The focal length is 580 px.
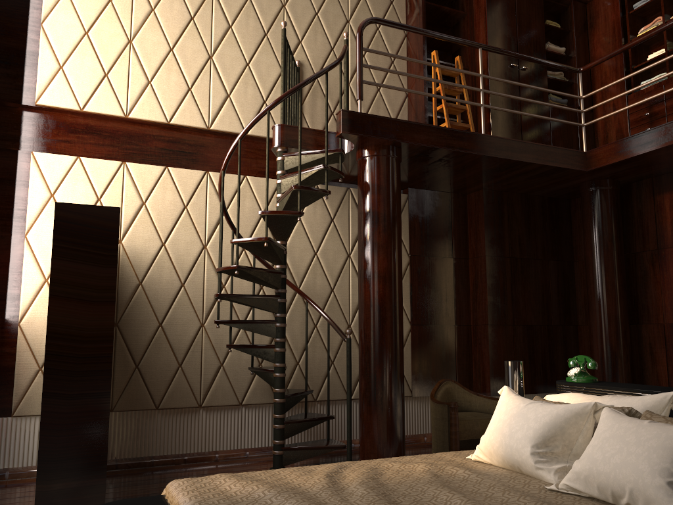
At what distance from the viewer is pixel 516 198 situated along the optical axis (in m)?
5.41

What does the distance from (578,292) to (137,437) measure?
407cm

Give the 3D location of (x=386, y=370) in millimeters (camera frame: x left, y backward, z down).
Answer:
(-332, -3844, 778)

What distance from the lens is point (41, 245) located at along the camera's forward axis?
12.9 feet

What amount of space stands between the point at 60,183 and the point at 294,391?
2189 mm

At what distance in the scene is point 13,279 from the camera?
3868 millimetres

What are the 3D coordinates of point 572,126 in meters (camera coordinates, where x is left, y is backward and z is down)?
(-2.25, -5.56, -1.20)

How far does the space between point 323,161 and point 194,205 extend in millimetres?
1061

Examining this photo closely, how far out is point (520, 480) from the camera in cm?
204

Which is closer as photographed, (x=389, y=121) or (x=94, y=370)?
(x=94, y=370)

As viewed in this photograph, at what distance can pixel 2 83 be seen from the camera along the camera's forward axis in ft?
13.1

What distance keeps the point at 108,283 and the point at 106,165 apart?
1.54 m

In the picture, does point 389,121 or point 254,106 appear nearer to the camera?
point 389,121

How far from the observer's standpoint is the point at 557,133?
18.0 feet

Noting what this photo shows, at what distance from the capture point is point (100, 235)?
2957 mm

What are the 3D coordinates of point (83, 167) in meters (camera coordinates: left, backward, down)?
(1.79, -4.11, -0.60)

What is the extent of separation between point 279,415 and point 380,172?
1.78m

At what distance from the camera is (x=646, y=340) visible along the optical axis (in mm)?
4855

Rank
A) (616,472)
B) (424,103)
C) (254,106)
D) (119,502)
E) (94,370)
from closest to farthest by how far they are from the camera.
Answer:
1. (616,472)
2. (119,502)
3. (94,370)
4. (254,106)
5. (424,103)

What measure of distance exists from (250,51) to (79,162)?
1.63 m

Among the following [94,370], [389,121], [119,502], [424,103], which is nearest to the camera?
[119,502]

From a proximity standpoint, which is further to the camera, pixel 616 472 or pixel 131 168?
pixel 131 168

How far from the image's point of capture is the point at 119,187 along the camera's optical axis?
420 centimetres
